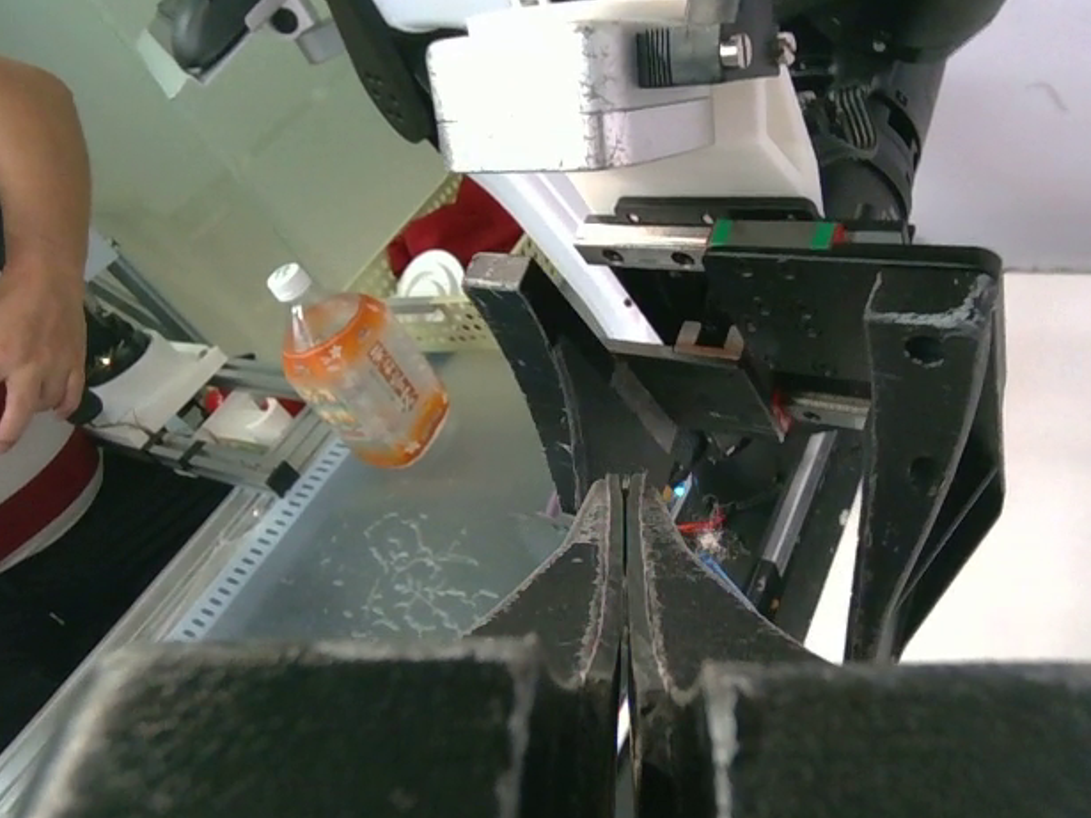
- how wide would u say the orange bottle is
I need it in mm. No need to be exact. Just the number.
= 101
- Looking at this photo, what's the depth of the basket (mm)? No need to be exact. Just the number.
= 776
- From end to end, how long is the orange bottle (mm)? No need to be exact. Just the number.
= 201
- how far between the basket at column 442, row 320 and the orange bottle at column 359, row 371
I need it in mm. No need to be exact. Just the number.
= 154
